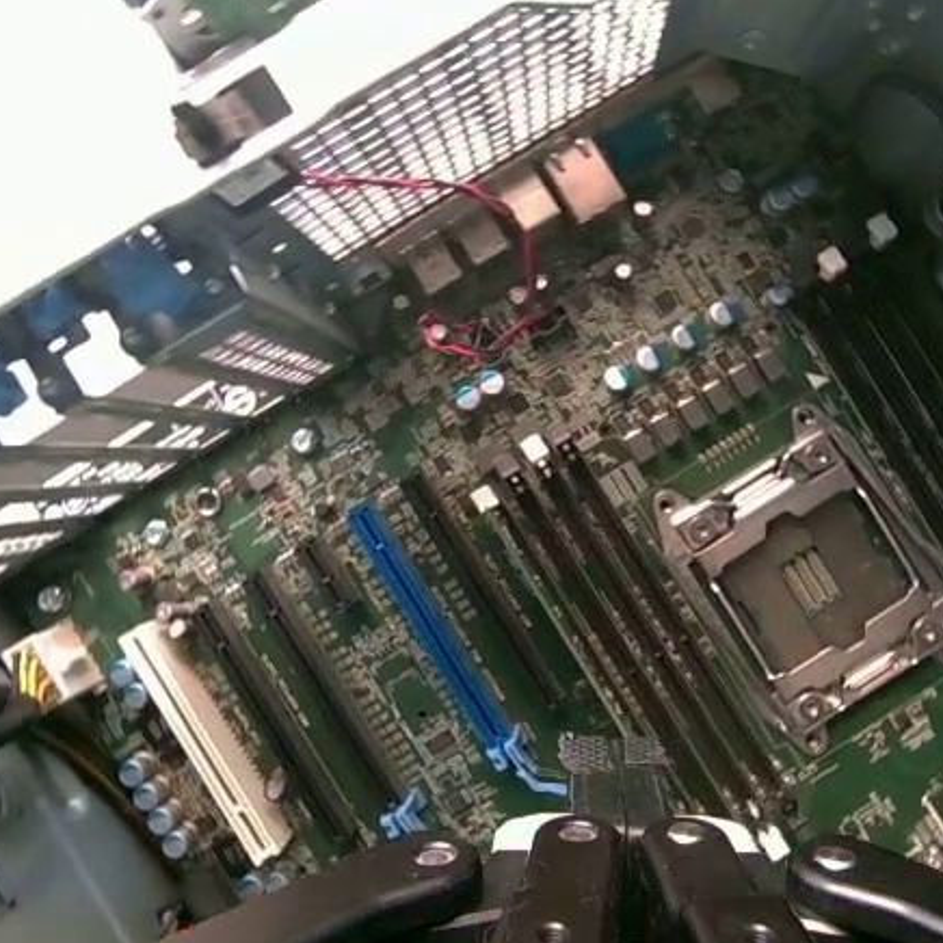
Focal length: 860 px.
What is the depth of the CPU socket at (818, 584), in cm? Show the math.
True size ≈ 8.4 cm
Opposite edges: (748, 472), (882, 684)
Size in pixels = √((882 − 748)² + (684 − 472)²) = 251 px
Depth = focal length × true size ÷ size in pixels = 860 × 8.4 ÷ 251 = 28.8 cm
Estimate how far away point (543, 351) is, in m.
0.292
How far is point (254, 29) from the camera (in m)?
0.269
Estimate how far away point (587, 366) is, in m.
0.291
